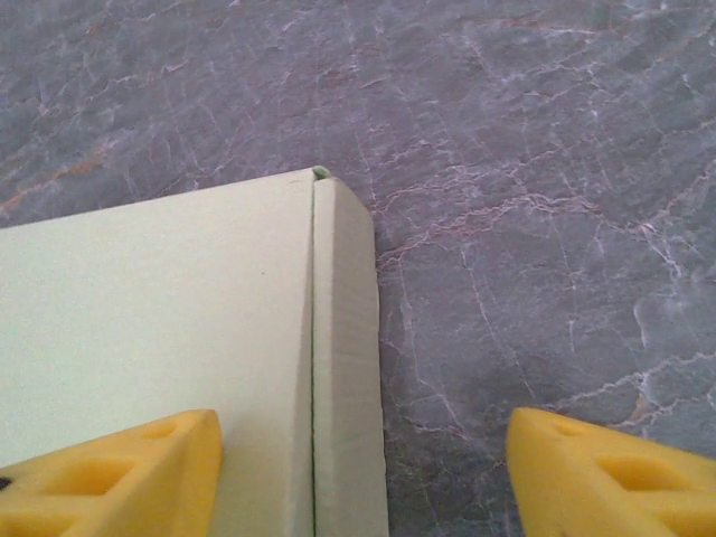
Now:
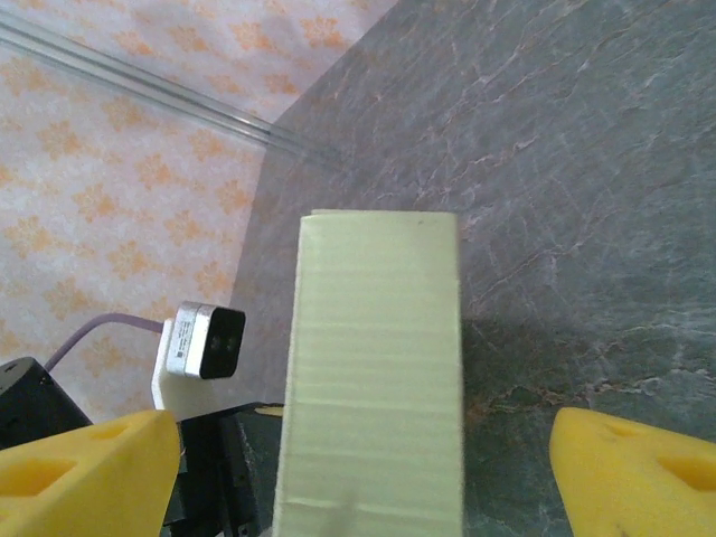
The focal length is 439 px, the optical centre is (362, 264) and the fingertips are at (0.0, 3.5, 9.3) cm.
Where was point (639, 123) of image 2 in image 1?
[277, 61]
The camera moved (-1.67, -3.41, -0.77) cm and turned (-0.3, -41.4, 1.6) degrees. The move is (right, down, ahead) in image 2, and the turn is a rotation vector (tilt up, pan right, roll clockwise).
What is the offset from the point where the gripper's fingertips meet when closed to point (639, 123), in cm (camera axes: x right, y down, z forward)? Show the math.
Match in image 1: (277, 61)
Lens distortion: small
With the camera's turn undone = (277, 61) rotated by (0.3, 41.4, -1.6) degrees = (613, 29)
Parallax in y = 29 - 123 = -94 px
Pixels from centre = 29 - 264 = -235 px
Depth = (focal length × move down - pixels from centre × move ahead) / parallax = (439 × (-3.41) - (-235) × (-0.77)) / (-94) = (-1496.99 - 180.95) / (-94) = -1677.94 / (-94) = 17.9 cm
Right of the camera = (x - centre x) × depth / focal length = (639 - 362) × 17.9 / 439 = 11.3 cm
Down from the camera = (y - centre y) × depth / focal length = (123 - 264) × 17.9 / 439 = -5.7 cm
Offset = (right, down, depth) - fingertips = (11.3, -5.7, 17.9) - (0.0, 3.5, 9.3) = (11.3, -9.2, 8.6) cm
Between the fingers? no
